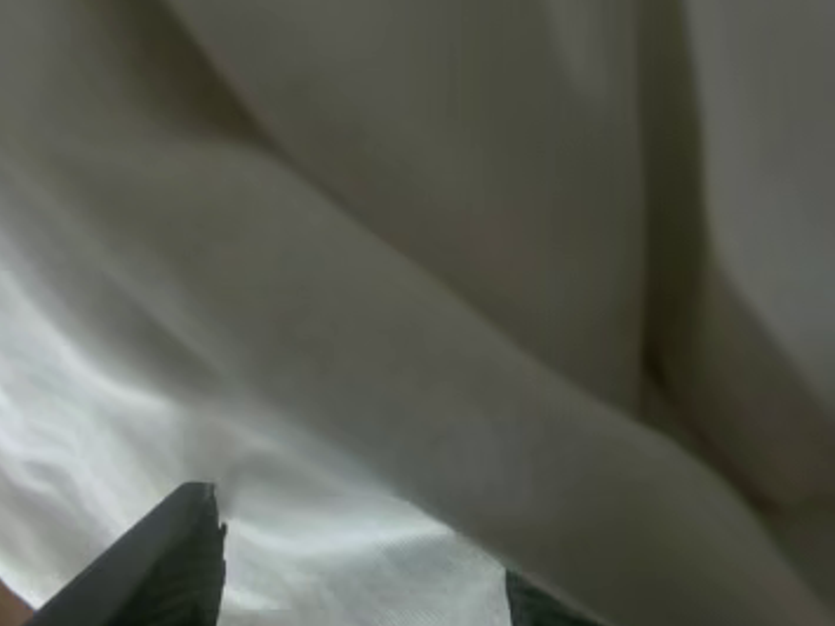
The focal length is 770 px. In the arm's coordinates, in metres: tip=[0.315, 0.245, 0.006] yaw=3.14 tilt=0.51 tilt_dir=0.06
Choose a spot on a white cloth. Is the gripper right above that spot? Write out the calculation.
White cloth: pixel (222, 144)
Going straight down, the gripper lands at: (416, 449)
Offset right in the picture ≈ -0.034 m
Offset up in the picture ≈ 0.037 m
Picture right, in the arm's axes = (cos(yaw), sin(yaw)) = (cos(3.14), sin(3.14)) = (-1.000, 0.002)
Picture up, in the arm's axes = (-sin(yaw), cos(yaw)) = (-0.002, -1.000)
Move = offset right × picture right + offset up × picture up = -0.034 × (-1.000, 0.002) + 0.037 × (-0.002, -1.000) = (0.034, -0.037) m
Target = tip + move = (0.315, 0.245) + (0.034, -0.037) = (0.349, 0.208) m
Length of the move = √(0.034² + (-0.037)²) = 0.050 m
Lined up (within 0.02 m)? 0.050 ≥ 0.02, so no
